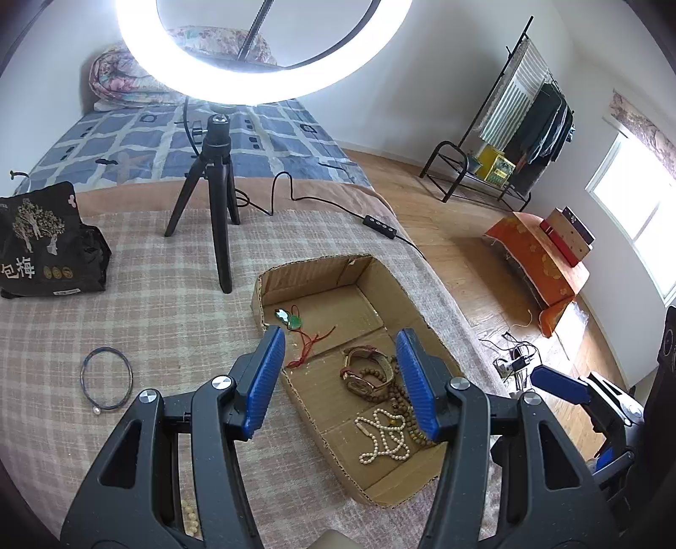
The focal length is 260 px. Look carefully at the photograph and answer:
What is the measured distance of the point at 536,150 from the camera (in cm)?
148.5

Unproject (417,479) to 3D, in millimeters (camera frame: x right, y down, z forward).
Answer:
(73, 199, 175)

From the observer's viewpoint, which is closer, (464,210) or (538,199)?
(464,210)

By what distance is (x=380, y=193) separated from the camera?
1.41m

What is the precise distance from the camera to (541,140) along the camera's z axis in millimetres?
1422

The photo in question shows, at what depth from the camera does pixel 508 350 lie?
0.91 m

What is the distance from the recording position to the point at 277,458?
192 millimetres

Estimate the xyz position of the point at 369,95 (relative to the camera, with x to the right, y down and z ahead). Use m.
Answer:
(0.199, -1.124, 1.437)

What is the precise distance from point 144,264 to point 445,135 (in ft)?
7.50

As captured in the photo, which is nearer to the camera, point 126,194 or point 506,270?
point 126,194

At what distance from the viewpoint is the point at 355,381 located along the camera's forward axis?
0.26 meters

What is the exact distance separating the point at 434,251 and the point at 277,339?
1.20 metres

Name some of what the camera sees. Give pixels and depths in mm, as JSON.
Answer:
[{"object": "open-topped box", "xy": [325, 270], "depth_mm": 319}]

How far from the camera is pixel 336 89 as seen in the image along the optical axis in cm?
134.2

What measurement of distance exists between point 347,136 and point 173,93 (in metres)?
1.23

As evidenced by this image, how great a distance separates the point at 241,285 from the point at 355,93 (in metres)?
1.58

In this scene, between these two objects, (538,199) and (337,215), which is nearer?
(337,215)

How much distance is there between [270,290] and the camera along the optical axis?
0.29m
